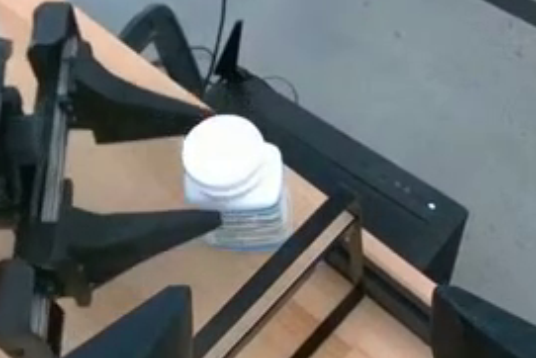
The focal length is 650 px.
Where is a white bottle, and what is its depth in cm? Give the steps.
Location: (234, 167)
Edge pixels: (184, 188), (282, 178)
Apparent span = √((282 - 184)² + (188 - 178)²) = 99 px
Actual span ≈ 4.9 cm
Distance from the camera = focal length · actual span / apparent span = 650 · 4.9 / 99 = 32.2 cm
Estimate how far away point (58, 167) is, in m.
0.305
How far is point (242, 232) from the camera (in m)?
0.345
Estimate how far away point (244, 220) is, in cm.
33.1
